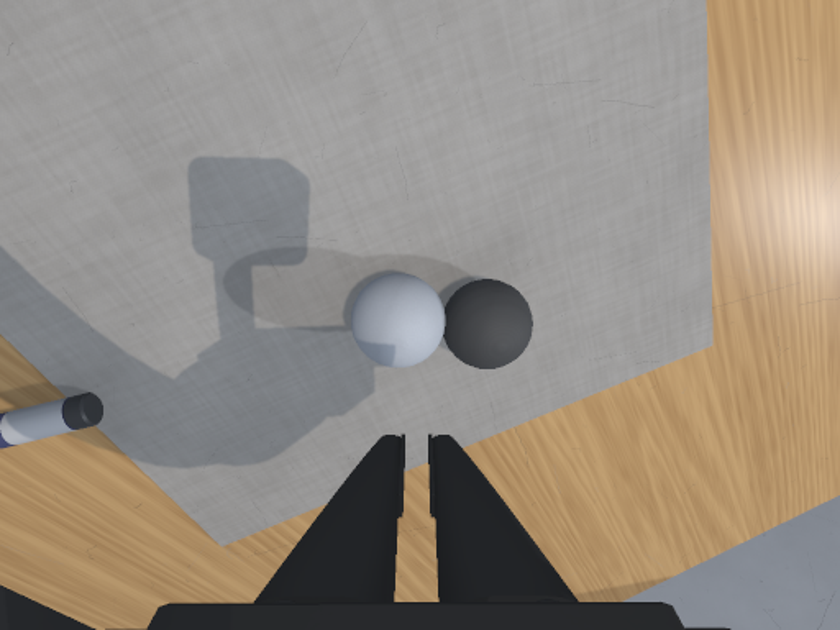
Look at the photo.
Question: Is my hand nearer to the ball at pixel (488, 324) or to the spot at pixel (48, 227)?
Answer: the ball at pixel (488, 324)

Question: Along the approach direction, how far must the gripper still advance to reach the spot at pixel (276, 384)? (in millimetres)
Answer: 113 mm

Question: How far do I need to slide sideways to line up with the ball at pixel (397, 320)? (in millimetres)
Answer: 8 mm to the left

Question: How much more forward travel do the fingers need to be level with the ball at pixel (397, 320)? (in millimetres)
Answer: 78 mm

